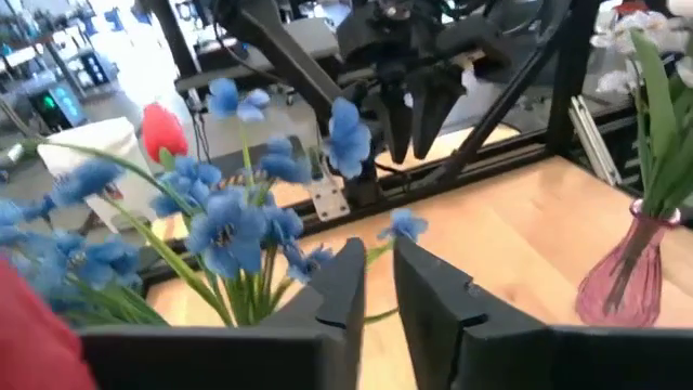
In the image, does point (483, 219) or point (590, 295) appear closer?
point (590, 295)

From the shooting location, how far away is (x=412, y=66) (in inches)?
12.98

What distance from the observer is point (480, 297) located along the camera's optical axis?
67mm

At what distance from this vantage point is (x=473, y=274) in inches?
18.13

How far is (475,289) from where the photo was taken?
0.071 metres

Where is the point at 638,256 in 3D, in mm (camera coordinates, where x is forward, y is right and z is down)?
(320, 267, 53)

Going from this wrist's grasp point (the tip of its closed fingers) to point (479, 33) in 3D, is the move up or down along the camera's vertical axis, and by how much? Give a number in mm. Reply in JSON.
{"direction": "up", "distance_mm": 149}

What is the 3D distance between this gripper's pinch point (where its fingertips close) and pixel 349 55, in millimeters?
271

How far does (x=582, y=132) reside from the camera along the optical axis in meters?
0.574

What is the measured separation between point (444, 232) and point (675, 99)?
319mm

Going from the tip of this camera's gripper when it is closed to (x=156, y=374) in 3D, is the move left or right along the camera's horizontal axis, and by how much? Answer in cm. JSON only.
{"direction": "left", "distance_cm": 3.0}

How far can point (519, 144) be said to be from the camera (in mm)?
655

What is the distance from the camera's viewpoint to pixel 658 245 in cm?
31.5

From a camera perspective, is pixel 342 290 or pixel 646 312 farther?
pixel 646 312

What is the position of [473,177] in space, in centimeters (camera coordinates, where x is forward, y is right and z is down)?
(61.3, 21.8, -3.8)

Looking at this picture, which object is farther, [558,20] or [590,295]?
[558,20]

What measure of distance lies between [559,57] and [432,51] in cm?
36.1

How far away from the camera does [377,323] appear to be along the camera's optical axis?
42.7 centimetres

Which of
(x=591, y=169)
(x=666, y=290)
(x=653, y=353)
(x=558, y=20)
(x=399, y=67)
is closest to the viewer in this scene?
(x=653, y=353)

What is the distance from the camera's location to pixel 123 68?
4075 mm

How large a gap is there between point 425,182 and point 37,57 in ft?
15.308

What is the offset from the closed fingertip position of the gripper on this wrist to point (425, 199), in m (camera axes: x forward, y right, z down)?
(0.497, 0.121, -0.017)

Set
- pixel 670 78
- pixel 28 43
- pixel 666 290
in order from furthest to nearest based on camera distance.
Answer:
pixel 28 43 > pixel 666 290 > pixel 670 78

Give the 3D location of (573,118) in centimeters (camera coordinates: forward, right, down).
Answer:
(58.0, 37.4, -13.4)

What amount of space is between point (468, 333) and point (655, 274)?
38.8cm

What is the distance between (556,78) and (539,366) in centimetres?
64.8

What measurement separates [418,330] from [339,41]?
1.023 feet
